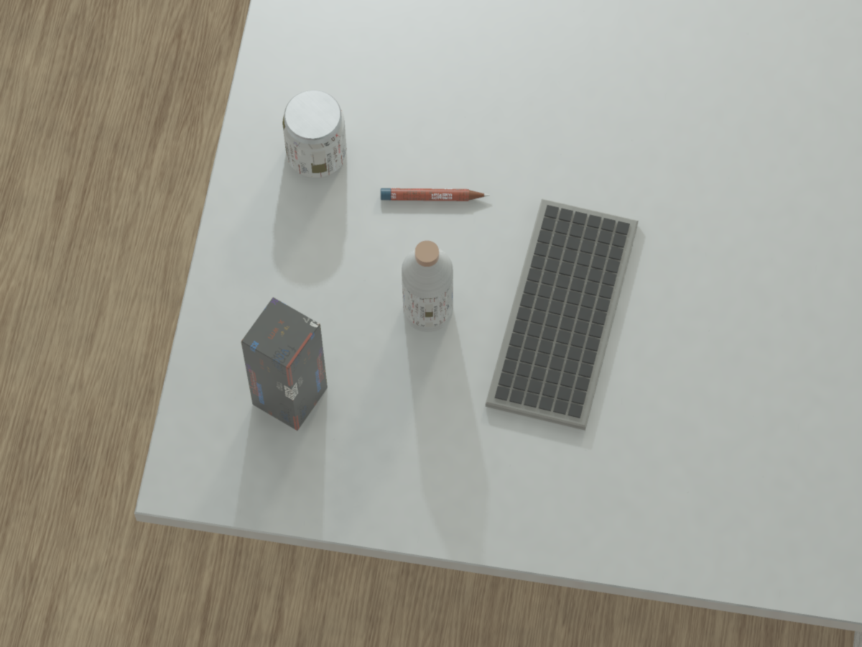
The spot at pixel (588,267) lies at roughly three hundred twenty-seven centimetres from the camera.
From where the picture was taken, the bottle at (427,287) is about three hundred fourteen centimetres away.
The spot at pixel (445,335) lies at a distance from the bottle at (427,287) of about thirteen centimetres.
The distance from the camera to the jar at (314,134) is three hundred twenty-six centimetres.
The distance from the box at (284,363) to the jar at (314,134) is thirty-seven centimetres.
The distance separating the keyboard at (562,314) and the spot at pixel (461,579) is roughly eighty-seven centimetres.
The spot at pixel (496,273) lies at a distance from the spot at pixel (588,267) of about twelve centimetres.
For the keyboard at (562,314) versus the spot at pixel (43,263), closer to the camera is the keyboard at (562,314).
